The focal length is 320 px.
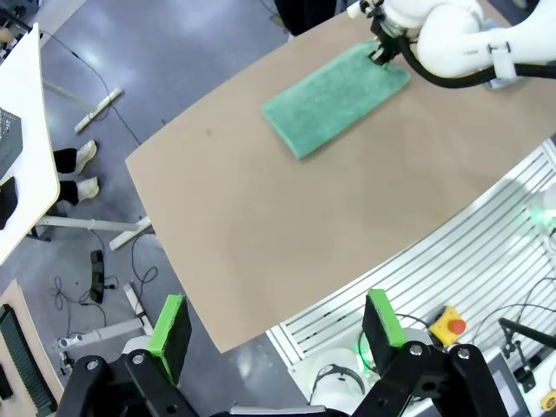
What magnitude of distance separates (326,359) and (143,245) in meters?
1.428

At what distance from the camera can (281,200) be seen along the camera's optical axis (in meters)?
0.724

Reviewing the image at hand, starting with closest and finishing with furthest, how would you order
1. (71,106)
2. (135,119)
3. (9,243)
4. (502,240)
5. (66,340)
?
(502,240) < (9,243) < (66,340) < (135,119) < (71,106)

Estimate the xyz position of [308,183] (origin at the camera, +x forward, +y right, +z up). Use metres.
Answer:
(0.714, 0.072, 0.069)

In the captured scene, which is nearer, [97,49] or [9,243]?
[9,243]

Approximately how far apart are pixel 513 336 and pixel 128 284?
194.2 centimetres

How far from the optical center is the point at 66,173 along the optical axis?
6.162 feet

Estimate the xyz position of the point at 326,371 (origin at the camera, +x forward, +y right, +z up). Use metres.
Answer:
(0.658, 0.112, -0.361)

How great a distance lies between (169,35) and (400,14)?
2.016 meters

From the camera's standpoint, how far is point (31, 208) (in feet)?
3.034

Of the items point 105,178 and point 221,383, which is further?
point 105,178

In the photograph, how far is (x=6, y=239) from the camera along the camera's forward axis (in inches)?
37.47

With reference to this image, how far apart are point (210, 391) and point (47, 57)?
3.347m

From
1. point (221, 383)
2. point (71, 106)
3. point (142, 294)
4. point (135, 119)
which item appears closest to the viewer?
point (221, 383)

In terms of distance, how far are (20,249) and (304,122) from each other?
2.724 metres

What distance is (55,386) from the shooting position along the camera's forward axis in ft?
2.752

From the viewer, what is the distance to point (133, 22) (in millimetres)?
2040

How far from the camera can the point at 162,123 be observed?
72.53 inches

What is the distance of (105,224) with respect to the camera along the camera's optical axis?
1.489m

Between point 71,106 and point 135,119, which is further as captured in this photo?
point 71,106

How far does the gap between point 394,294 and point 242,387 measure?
4.035 ft

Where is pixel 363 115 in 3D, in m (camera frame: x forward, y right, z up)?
(0.702, 0.203, 0.232)

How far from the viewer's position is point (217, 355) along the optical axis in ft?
5.383
